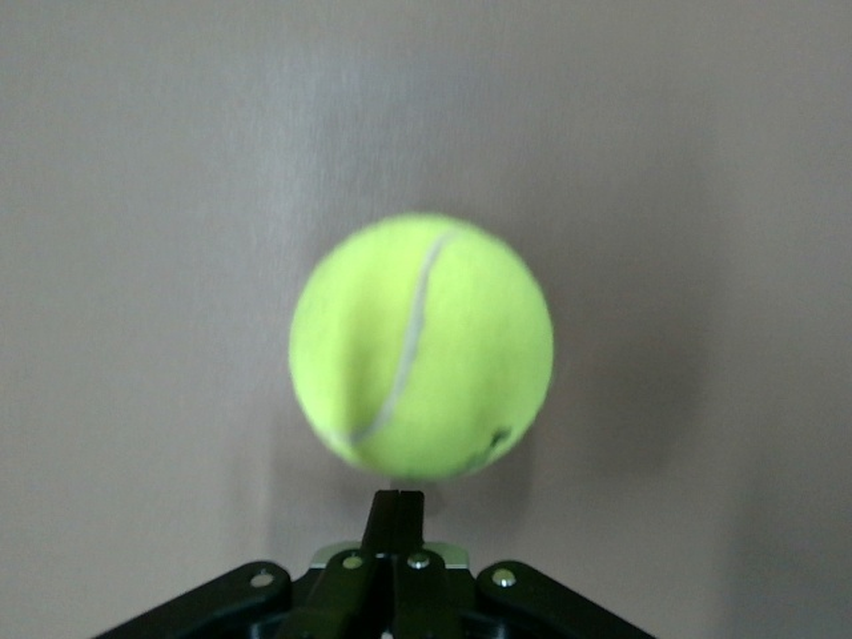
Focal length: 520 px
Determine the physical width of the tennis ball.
Approx. 0.067 m
